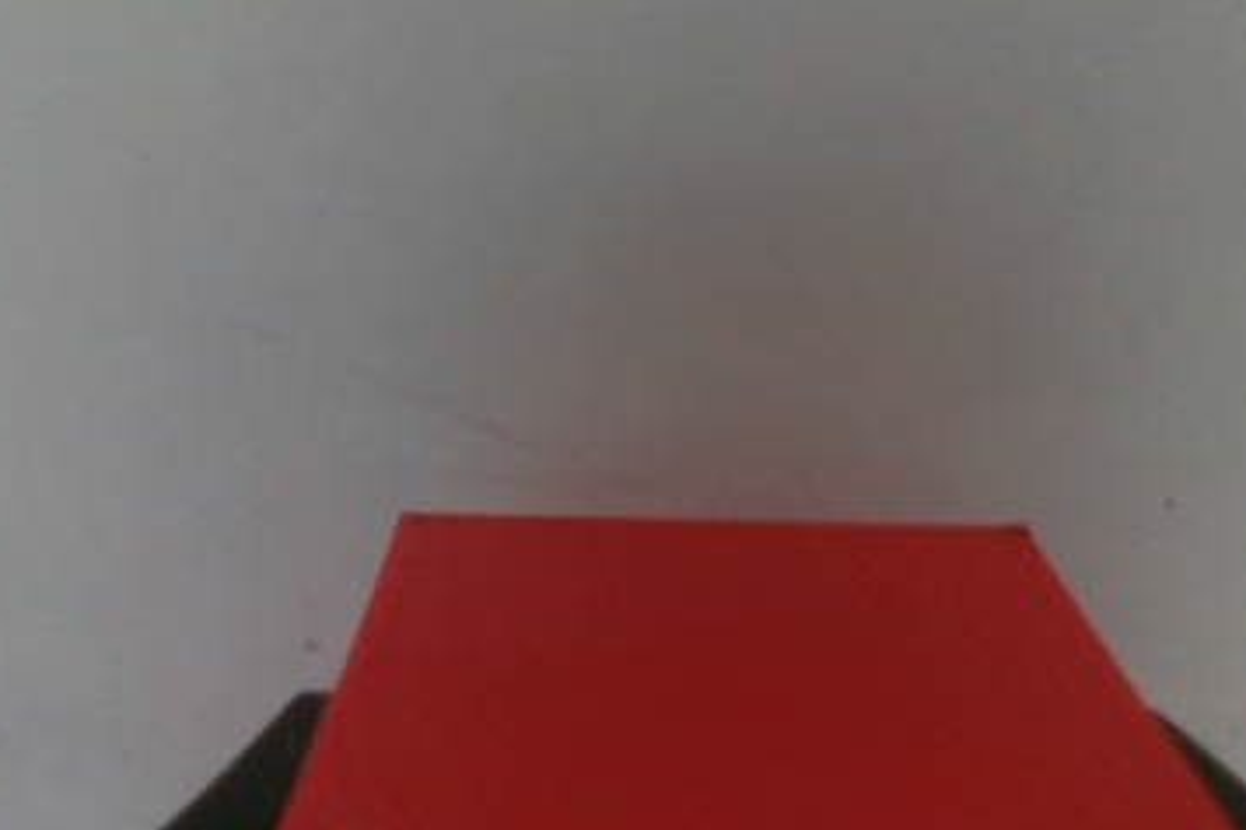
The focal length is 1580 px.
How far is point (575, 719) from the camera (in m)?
0.100
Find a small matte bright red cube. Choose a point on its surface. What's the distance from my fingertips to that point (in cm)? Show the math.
Where the fingertips would meet: at (715, 818), depth ≈ 11.9 cm
Small matte bright red cube: at (747, 779), depth ≈ 9.4 cm
Ahead = object depth - fingertip depth = 9.4 - 11.9 = -2.5 cm
Right of the fingertips ≈ 0.1 cm
Down from the fingertips ≈ -0.9 cm
Distance = √(ahead² + right² + down²) = √((-2.5)² + 0.1² + (-0.9)²) = 2.7 cm
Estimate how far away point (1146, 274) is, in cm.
14.4
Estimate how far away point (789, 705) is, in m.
0.104
